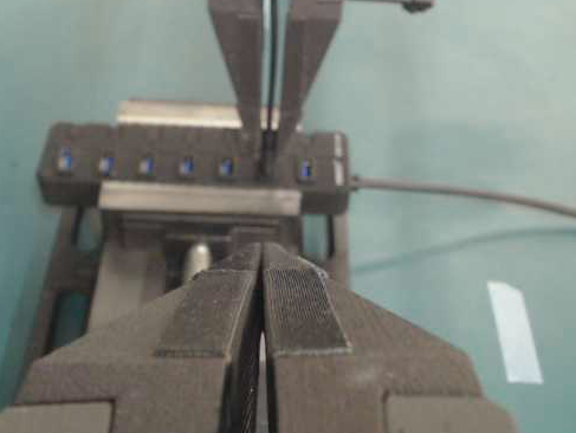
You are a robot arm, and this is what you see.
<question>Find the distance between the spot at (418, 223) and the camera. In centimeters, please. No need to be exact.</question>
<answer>43 centimetres</answer>
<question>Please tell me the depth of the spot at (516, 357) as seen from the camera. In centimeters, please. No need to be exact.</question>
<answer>37 centimetres</answer>
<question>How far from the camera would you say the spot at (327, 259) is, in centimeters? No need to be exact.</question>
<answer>39 centimetres</answer>
